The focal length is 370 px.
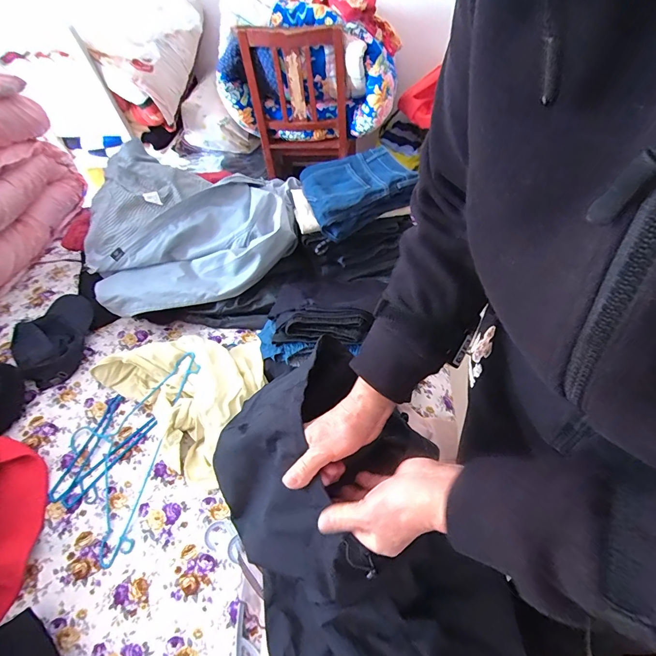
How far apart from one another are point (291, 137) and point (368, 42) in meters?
0.439

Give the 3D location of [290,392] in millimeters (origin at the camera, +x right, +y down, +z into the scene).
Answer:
(-46, 80, 459)

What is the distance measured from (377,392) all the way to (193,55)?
200.6 cm

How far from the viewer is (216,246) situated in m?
0.949

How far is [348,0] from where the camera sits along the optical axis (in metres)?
1.263

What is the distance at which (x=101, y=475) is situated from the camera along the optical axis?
2.386 ft

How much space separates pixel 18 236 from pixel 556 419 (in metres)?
1.370

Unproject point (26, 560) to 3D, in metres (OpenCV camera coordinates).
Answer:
(-0.527, 0.406, 0.640)

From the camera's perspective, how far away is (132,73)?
149.5 cm

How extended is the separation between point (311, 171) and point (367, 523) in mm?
921

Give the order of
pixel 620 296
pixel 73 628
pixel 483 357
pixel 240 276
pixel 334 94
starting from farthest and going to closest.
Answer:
pixel 334 94, pixel 240 276, pixel 73 628, pixel 483 357, pixel 620 296

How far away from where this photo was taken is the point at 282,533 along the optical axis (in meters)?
0.412

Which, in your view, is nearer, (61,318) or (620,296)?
(620,296)

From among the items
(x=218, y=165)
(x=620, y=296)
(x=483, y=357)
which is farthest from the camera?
(x=218, y=165)

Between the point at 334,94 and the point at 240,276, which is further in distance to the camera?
the point at 334,94

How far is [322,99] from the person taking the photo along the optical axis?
147.2 centimetres

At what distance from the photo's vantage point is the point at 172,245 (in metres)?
0.942

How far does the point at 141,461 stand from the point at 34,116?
1.119 meters

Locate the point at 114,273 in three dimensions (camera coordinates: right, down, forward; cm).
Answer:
(-53.9, -13.8, 92.4)

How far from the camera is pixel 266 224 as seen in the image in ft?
3.139

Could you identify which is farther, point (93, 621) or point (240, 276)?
point (240, 276)

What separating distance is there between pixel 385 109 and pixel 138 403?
1.352 m

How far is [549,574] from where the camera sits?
222 mm
